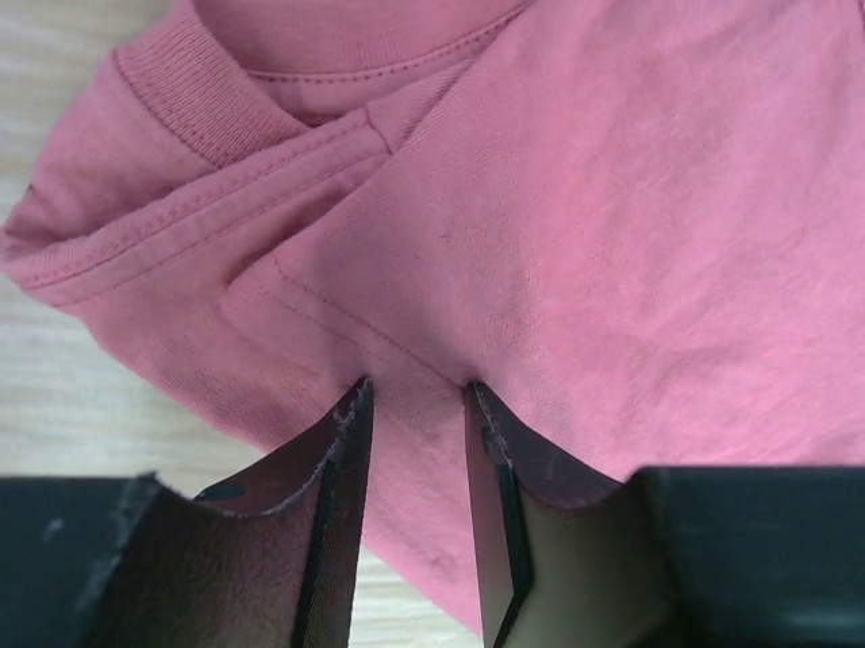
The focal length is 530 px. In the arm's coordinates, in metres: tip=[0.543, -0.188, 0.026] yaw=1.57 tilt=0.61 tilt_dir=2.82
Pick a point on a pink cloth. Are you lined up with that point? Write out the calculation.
Pink cloth: pixel (589, 208)
Spot straight below the gripper: (417, 383)
Error right in the image: about 0.047 m
Error up in the image: about 0.050 m
Image right, in the arm's axes = (cos(yaw), sin(yaw)) = (cos(1.57), sin(1.57)) = (0.001, 1.000)
Image up, in the arm's axes = (-sin(yaw), cos(yaw)) = (-1.000, 0.001)
Move = error right * image right + error up * image up = 0.047 * (0.001, 1.000) + 0.050 * (-1.000, 0.001) = (-0.050, 0.047) m
Target = tip + move = (0.543, -0.188) + (-0.050, 0.047) = (0.493, -0.141) m
Distance to move = sqrt((-0.050)^2 + 0.047^2) = 0.069 m
Lined up (within 0.02 m)? 0.069 >= 0.02, so no
